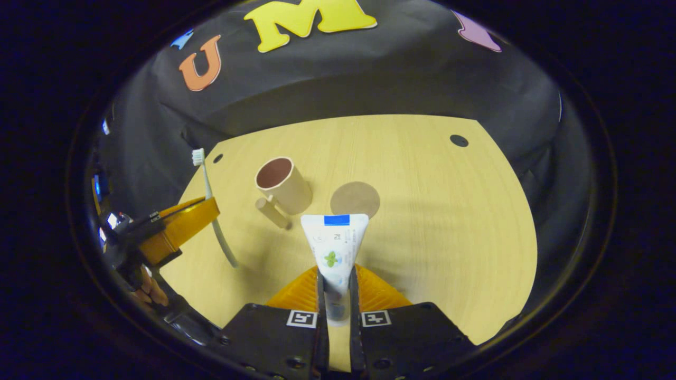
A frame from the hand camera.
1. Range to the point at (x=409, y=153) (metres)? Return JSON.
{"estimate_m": 0.371}
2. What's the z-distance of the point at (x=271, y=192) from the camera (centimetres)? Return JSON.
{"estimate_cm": 25.9}
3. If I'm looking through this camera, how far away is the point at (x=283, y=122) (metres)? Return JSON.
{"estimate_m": 0.549}
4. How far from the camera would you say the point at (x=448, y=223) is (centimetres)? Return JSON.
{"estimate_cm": 25.8}
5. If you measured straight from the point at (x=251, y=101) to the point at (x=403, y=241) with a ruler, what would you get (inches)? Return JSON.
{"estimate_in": 25.8}
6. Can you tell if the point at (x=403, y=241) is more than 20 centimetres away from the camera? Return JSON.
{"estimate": true}
